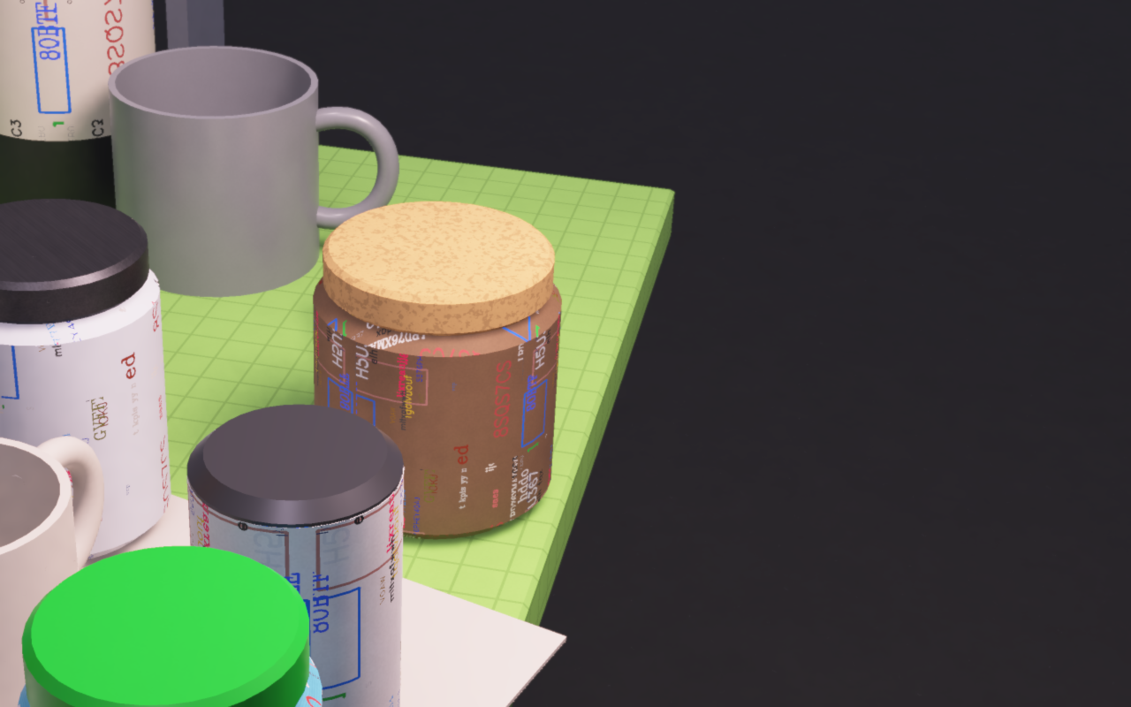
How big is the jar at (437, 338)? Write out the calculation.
True size ≈ 12.3 cm
Opposite edges: (437, 201), (437, 538)
Apparent size = 538 − 201 = 337 px
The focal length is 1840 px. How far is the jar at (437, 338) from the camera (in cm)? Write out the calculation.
Depth = focal length × true size ÷ apparent size = 1840 × 12.3 ÷ 337 = 67.2 cm
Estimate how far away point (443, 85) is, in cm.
348.8
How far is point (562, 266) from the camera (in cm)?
86.4
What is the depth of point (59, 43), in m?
0.838
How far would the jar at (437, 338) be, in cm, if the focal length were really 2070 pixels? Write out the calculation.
Depth = focal length × true size ÷ apparent size = 2070 × 12.3 ÷ 337 = 75.6 cm
